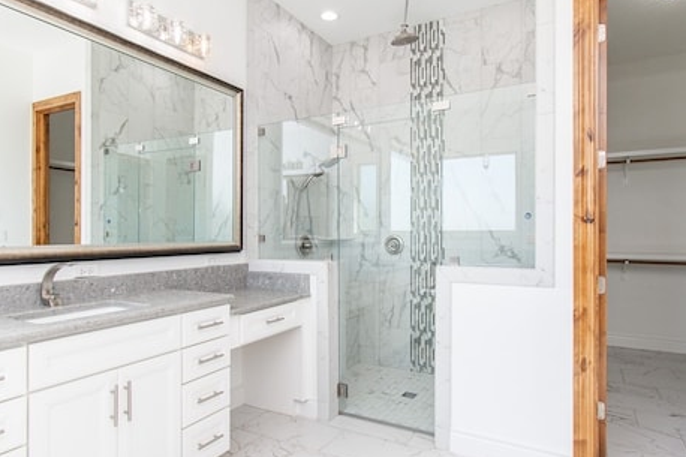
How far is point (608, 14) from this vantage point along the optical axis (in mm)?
3399

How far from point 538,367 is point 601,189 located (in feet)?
3.02

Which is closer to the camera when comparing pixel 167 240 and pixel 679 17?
pixel 167 240

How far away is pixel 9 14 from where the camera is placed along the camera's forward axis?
5.96 ft

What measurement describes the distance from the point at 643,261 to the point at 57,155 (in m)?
4.71

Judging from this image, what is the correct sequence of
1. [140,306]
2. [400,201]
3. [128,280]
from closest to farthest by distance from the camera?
1. [140,306]
2. [128,280]
3. [400,201]

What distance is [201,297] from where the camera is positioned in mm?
2086

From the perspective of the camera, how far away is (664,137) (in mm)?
4205

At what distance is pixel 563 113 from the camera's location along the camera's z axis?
2.02 meters

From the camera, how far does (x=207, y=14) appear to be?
276 cm

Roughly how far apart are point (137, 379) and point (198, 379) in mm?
319

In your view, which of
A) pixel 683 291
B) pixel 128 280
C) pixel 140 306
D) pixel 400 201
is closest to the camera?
pixel 140 306

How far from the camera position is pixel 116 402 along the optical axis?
1.61 m

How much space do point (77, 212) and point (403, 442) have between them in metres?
2.13

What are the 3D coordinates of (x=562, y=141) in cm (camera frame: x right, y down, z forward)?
(104, -41, 202)

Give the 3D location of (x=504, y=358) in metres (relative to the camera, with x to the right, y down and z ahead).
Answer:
(0.83, 0.67, 2.19)

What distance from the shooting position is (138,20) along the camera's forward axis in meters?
2.33

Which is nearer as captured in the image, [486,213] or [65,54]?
[65,54]

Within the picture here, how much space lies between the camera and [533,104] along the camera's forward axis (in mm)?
2323

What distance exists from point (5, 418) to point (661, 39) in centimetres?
509

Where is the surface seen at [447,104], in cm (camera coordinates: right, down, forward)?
(68, -81, 278)

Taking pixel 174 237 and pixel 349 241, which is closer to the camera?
pixel 174 237

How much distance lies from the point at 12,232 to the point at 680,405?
13.2 feet
